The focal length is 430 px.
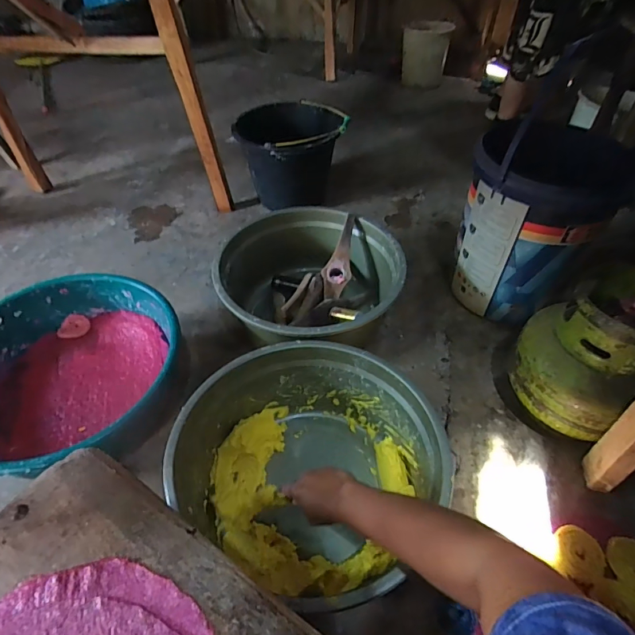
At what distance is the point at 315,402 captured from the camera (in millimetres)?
866

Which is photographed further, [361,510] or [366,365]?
[366,365]

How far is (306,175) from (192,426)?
819mm

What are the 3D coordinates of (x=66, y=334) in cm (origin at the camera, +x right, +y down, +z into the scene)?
(-54.0, 3.8, 92.4)

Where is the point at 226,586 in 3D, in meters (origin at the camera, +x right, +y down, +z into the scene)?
(-0.084, 0.247, 0.395)

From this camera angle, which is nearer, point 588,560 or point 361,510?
point 361,510

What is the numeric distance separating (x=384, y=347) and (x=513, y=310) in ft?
0.99

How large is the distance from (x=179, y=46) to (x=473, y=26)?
1775mm

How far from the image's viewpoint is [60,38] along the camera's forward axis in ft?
3.61

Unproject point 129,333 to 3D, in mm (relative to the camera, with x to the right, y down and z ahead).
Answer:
(-403, 34, 923)

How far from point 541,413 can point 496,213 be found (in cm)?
39.1

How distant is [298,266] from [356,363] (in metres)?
0.37

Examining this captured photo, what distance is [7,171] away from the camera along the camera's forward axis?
1599mm

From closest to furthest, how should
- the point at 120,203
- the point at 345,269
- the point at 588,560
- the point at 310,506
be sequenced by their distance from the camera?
the point at 310,506 < the point at 588,560 < the point at 345,269 < the point at 120,203

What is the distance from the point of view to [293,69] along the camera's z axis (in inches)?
88.45

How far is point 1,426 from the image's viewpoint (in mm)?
780

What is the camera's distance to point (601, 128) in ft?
3.90

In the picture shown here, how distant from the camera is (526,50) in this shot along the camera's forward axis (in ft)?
4.36

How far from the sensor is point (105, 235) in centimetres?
129.8

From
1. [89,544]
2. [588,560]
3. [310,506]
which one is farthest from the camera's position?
[588,560]

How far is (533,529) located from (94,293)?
954 mm

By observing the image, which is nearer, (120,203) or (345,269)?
(345,269)

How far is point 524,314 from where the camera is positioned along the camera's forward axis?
96.7cm
